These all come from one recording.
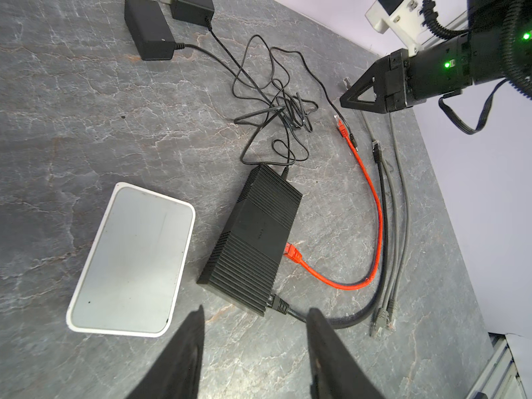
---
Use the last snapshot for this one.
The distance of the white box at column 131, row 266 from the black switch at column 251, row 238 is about 4.4 inches.
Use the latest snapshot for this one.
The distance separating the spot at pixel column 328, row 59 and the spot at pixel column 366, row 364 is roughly 19.5 inches.
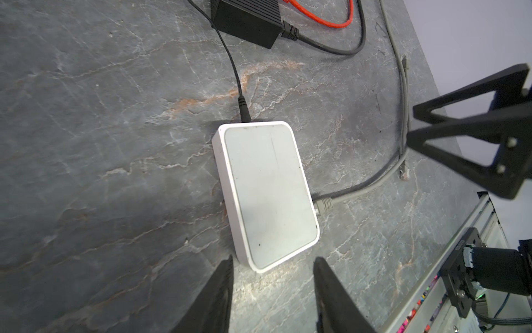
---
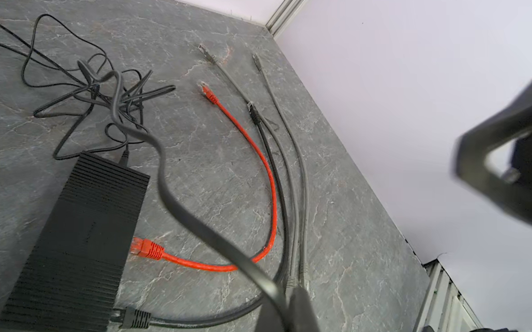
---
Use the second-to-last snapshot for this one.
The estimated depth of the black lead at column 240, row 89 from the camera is 7.1 inches.
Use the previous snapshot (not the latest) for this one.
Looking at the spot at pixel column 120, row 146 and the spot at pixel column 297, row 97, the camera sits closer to the spot at pixel column 120, row 146.
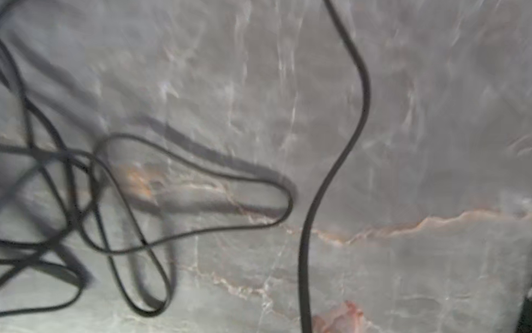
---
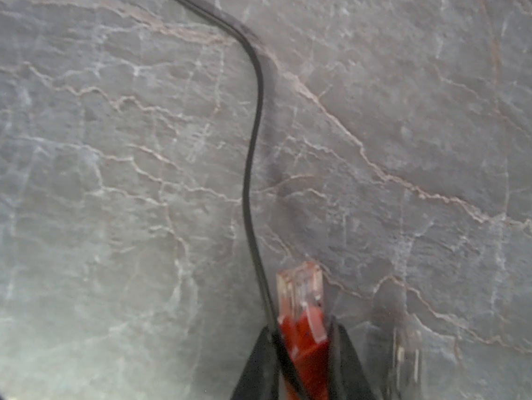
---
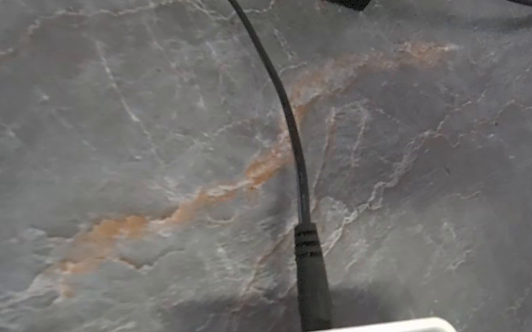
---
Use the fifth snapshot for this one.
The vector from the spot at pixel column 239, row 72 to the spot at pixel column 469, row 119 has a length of 3.0 inches.
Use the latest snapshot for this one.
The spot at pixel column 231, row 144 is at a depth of 5.2 inches.
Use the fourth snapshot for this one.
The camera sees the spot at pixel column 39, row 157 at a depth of 5.4 inches.
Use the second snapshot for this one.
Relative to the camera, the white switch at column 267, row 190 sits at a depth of 5.8 inches.
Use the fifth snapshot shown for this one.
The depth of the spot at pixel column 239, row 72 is 3.6 inches.
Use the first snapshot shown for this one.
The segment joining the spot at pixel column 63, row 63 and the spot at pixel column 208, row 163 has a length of 6.1 inches.
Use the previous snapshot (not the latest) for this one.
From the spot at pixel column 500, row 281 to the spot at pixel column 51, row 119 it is 5.8 inches.
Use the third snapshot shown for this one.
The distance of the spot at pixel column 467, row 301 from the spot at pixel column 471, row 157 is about 30.8 inches.
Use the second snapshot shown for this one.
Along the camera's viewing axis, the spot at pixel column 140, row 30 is 5.8 inches out.
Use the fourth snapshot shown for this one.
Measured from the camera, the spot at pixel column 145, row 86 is 5.3 inches away.
